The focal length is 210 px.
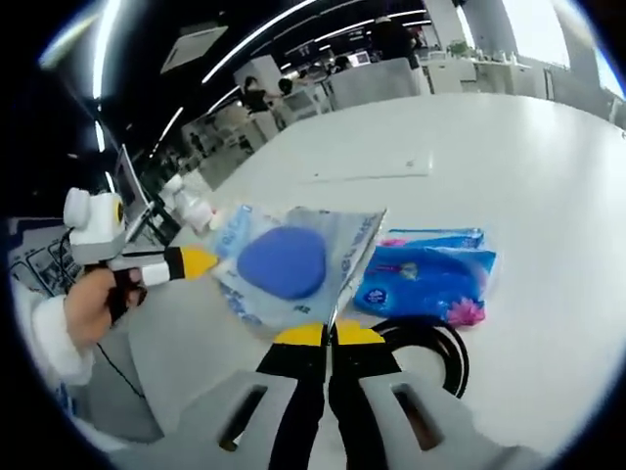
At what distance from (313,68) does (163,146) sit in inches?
161.26

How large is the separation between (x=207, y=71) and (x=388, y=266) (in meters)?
5.62

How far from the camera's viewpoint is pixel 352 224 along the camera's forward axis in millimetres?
164

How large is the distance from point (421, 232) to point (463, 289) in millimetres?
95

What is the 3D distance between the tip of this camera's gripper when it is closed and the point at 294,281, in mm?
51

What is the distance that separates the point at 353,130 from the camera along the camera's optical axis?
57.4cm

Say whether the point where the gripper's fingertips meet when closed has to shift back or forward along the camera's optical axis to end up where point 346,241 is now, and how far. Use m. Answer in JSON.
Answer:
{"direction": "forward", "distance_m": 0.028}

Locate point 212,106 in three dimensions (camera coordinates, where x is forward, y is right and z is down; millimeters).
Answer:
(3949, -2802, -3058)

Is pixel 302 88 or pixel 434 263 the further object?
pixel 302 88

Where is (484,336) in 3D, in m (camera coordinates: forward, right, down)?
(0.121, 0.139, 0.093)

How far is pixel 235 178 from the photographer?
729mm

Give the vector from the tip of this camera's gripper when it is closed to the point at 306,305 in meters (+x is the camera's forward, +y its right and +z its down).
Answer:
(0.019, -0.025, 0.001)

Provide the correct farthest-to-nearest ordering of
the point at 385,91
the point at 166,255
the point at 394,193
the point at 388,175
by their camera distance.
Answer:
the point at 385,91 > the point at 388,175 > the point at 394,193 > the point at 166,255

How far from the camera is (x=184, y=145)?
13.459 ft

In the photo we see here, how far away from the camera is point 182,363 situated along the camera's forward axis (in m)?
0.21

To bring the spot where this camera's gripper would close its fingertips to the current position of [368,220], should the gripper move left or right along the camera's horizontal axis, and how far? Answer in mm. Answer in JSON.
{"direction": "right", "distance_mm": 22}

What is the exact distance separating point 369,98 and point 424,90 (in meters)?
1.82

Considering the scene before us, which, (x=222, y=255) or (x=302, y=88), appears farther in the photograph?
(x=302, y=88)

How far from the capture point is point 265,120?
3264 millimetres

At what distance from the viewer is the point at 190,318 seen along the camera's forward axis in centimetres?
28.1

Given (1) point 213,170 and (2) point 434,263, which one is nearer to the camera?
(2) point 434,263

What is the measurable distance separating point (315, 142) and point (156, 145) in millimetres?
5514

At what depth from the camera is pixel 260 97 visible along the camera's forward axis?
297.1 centimetres

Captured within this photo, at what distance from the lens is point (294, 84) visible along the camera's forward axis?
2.35 meters

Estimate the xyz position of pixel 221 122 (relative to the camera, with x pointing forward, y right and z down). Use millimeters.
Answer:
(4206, -2574, -2635)

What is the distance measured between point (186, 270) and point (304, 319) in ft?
0.47

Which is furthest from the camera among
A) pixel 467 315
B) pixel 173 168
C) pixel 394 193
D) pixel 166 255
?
pixel 173 168
